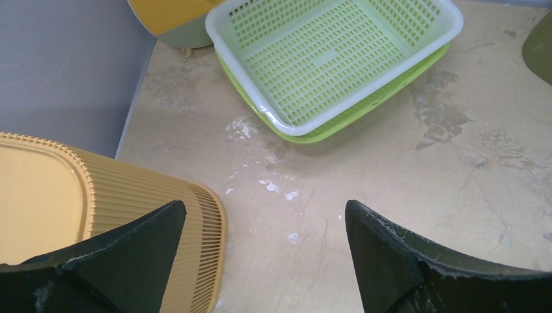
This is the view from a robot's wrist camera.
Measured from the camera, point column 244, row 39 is 516 mm away.
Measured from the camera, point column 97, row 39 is 471 mm away.
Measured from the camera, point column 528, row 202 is 460 mm away.
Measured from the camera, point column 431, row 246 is 87 mm away.
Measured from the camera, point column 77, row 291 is 68 mm away.
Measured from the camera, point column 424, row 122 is 504 mm away.
